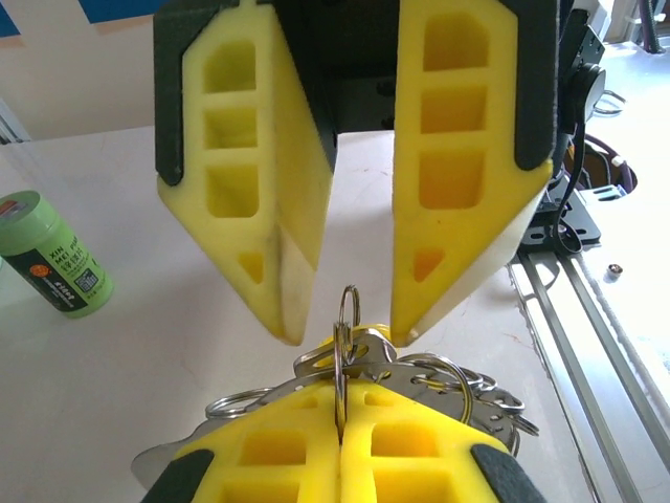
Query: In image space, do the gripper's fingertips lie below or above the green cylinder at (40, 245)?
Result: below
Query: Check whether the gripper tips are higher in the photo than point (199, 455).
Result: yes
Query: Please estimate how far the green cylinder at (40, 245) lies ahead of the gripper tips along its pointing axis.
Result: ~21.2 centimeters
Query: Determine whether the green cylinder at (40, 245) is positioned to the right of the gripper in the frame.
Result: no
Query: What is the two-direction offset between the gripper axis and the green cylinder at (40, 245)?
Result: left: 23.0 centimeters; down: 6.0 centimeters
